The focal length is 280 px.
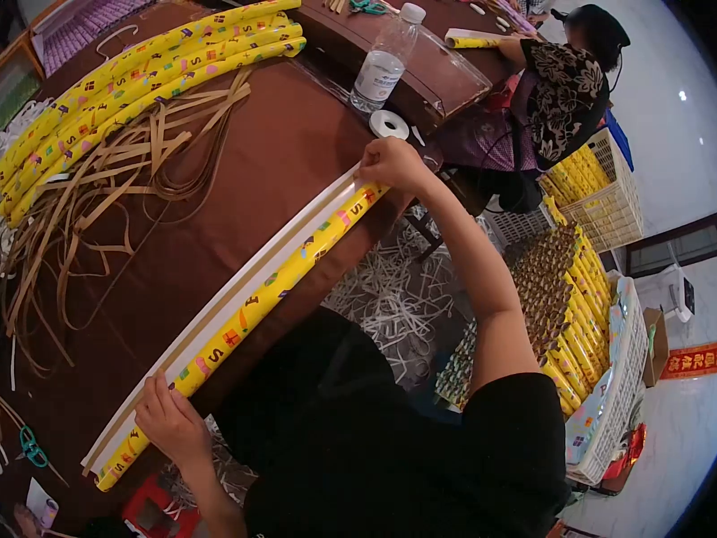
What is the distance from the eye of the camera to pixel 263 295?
313 mm

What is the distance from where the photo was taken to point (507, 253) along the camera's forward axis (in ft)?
3.08

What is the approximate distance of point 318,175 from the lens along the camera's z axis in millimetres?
387

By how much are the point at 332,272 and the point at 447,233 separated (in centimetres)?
16.3

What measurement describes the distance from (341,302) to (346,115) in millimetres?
836

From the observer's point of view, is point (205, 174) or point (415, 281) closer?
point (205, 174)

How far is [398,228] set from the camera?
1258 millimetres

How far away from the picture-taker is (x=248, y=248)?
342mm

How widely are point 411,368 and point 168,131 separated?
4.089 ft

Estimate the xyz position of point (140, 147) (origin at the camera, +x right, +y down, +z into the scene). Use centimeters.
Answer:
(-34.1, -19.6, 30.3)

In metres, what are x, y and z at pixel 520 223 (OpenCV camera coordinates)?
(0.888, -0.243, 1.298)

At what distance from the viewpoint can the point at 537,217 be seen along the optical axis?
1.21 metres

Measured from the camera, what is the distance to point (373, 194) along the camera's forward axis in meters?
0.38

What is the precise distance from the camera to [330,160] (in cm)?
39.8

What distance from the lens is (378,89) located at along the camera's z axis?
1.232 ft

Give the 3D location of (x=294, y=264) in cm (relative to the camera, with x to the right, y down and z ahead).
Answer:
(-7.8, -0.5, 33.1)

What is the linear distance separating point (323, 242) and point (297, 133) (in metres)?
0.19

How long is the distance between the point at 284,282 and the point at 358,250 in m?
0.12

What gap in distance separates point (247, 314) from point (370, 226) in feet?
0.69
